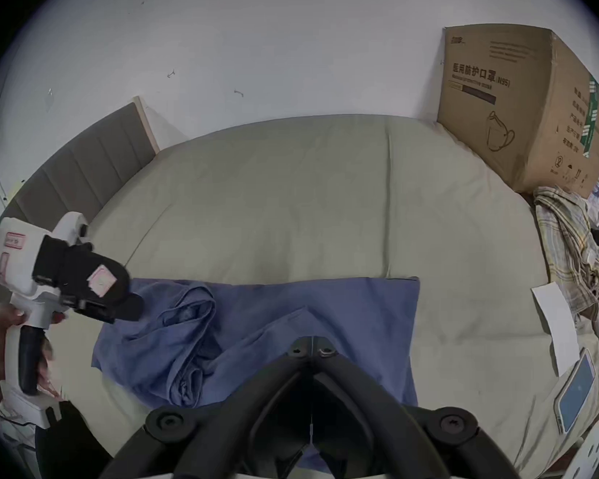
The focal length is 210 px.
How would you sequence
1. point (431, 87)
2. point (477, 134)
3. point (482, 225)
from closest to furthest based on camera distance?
point (482, 225), point (477, 134), point (431, 87)

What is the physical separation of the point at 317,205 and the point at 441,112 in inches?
34.45

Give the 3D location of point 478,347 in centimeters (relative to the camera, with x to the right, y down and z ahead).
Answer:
(20.2, 12.0, 15.1)

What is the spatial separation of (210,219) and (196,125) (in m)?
0.856

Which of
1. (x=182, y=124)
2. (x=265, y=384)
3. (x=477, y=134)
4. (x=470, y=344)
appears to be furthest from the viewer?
(x=182, y=124)

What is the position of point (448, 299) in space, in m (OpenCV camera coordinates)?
(0.182, 0.071, 0.201)

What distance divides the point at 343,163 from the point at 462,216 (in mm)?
279

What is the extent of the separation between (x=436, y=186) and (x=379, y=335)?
34.5 centimetres

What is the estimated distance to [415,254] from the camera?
253mm

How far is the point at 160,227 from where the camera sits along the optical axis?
1.291 feet

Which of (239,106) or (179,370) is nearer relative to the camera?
(179,370)

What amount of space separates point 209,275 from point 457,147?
781mm

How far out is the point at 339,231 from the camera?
30.2cm

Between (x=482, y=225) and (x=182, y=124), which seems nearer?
(x=482, y=225)

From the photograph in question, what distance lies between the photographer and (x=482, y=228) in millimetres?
266

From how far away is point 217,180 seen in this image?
19.18 inches

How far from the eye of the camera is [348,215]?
1.058 ft

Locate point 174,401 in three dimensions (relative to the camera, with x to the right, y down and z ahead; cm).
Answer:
(-13.0, 15.9, 14.0)

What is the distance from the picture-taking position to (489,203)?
30.8cm

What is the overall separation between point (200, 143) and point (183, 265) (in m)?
0.747

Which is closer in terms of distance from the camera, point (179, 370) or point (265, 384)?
point (265, 384)

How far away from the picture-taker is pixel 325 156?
48.7cm

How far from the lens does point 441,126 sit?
0.672 meters
